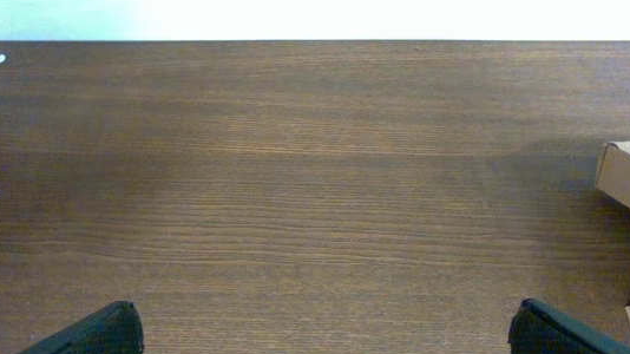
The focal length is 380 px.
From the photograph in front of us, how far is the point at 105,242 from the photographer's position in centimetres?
34.1

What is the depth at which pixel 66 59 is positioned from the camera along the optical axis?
0.451 metres

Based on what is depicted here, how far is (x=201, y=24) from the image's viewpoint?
1.423 feet

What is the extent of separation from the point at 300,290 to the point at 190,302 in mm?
89

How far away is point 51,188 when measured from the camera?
37.1 cm

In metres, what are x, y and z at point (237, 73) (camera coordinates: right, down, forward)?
(-0.084, -0.112, 0.423)

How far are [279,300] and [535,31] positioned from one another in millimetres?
389

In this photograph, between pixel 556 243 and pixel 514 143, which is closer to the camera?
pixel 556 243

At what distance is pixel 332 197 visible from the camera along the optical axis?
0.346 metres

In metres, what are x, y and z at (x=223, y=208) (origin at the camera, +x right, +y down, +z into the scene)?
(-0.082, 0.028, 0.349)

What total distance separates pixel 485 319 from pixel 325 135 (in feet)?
0.705

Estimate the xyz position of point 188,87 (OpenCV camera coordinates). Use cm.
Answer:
(-13.5, -9.5, 41.9)

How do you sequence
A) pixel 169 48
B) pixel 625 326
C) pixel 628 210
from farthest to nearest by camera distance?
pixel 169 48 → pixel 628 210 → pixel 625 326

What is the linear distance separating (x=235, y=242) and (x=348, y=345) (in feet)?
0.415

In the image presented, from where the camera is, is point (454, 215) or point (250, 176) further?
point (250, 176)

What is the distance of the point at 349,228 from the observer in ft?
1.087

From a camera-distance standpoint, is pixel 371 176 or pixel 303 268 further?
pixel 371 176

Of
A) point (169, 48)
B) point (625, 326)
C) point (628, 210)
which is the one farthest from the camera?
point (169, 48)

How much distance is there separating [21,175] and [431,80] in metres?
0.419

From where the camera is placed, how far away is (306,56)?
429mm

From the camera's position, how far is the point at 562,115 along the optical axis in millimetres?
370

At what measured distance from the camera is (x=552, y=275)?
0.300 meters

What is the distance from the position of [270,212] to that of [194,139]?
0.374ft
